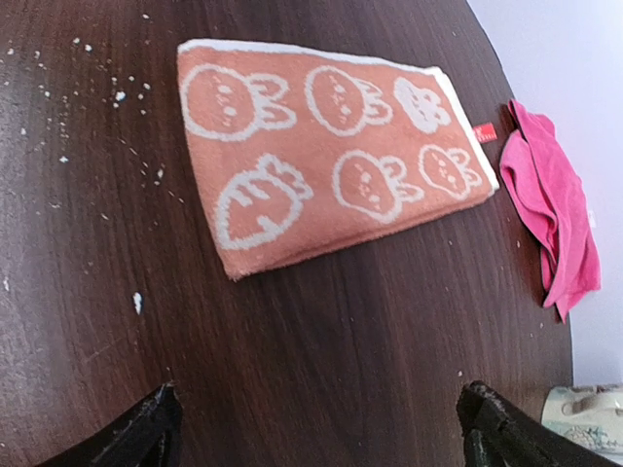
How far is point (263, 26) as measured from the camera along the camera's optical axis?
0.20 m

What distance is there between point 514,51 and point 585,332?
0.45 meters

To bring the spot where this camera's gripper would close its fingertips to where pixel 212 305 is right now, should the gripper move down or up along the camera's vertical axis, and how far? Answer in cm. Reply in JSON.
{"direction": "up", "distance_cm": 1.9}

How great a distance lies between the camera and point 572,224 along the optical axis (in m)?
0.33

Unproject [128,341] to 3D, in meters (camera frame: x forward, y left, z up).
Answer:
(0.124, 0.083, -0.049)

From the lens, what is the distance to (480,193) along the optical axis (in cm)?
24.6

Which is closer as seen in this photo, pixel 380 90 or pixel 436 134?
pixel 380 90

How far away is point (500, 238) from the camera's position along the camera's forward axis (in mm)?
297

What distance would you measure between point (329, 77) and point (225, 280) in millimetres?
140

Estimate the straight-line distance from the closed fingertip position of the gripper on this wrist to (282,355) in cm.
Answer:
7.1

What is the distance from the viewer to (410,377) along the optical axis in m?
0.20

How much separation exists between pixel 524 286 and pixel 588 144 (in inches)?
9.59

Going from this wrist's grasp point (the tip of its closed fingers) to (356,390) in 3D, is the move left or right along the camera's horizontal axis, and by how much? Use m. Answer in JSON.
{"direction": "right", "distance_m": 0.022}

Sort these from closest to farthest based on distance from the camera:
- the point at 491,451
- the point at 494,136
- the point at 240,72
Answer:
the point at 491,451, the point at 240,72, the point at 494,136

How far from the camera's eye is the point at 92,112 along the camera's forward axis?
5.17 inches

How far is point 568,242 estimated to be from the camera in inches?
12.63

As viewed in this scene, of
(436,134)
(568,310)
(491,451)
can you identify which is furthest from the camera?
(568,310)

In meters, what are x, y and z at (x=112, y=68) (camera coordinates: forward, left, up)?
(0.139, 0.110, 0.087)

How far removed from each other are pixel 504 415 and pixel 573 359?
0.51 meters

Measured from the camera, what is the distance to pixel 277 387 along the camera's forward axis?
6.11 inches

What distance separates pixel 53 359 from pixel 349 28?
0.991 ft

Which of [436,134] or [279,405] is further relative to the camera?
[436,134]

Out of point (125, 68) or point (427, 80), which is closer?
point (125, 68)

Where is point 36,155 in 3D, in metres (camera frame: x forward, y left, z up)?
(0.114, 0.132, 0.036)

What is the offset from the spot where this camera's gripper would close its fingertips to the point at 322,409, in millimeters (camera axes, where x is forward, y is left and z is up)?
(73, -2, -44)

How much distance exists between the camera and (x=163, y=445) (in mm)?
78

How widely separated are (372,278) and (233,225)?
96 millimetres
